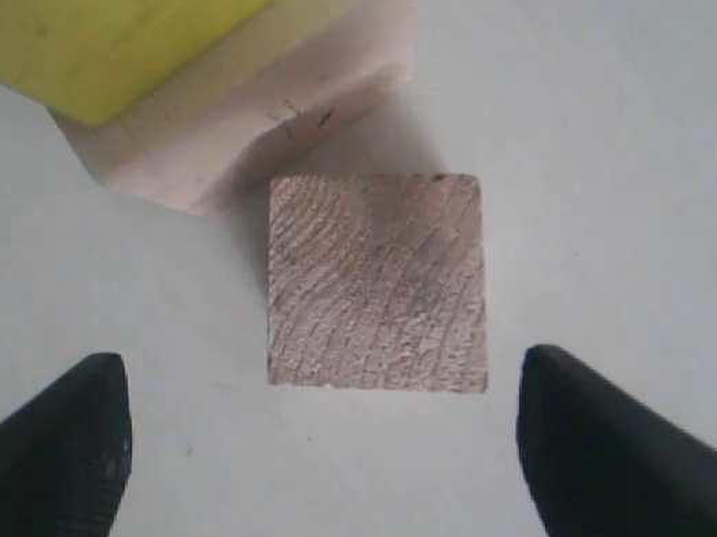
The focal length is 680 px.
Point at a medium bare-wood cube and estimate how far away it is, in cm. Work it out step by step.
Location: (378, 306)
Opposite edges: (269, 283), (482, 283)
Apparent size = 482 - 269 = 213 px
Physical size: about 4.8 cm
Distance from the camera = focal length * physical size / apparent size = 680 * 4.8 / 213 = 15.3 cm
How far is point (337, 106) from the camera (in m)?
0.185
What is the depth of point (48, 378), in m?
0.212
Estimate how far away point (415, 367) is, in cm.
15.0
